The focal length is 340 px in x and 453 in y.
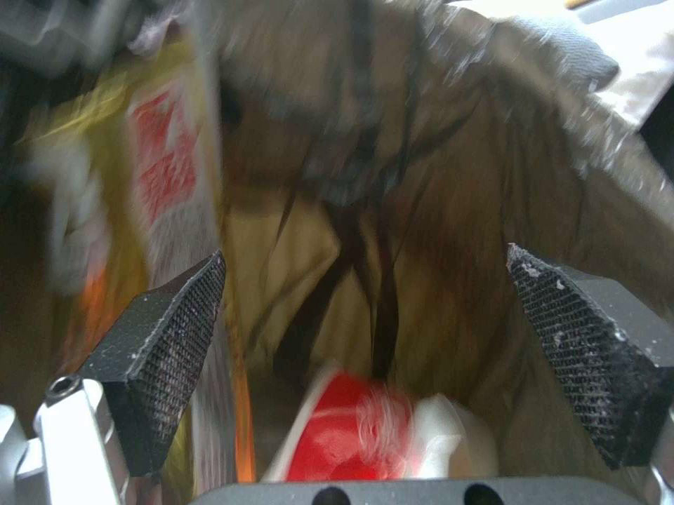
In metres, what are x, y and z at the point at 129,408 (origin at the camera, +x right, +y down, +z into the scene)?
(-0.044, 0.025, 0.072)

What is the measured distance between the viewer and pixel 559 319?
98mm

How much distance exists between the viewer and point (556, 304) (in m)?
0.10

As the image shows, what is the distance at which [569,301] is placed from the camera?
94 millimetres

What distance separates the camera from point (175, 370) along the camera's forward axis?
88mm

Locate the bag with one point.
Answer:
(352,427)

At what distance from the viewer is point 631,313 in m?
0.08

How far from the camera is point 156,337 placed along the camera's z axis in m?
0.08

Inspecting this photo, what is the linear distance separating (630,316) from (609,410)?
0.02 metres

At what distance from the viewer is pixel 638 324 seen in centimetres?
7.9

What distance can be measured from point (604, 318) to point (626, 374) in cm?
1.0

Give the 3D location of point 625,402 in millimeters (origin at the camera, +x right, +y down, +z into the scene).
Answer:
(65, 26, 78)

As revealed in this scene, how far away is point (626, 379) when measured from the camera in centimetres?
7.7
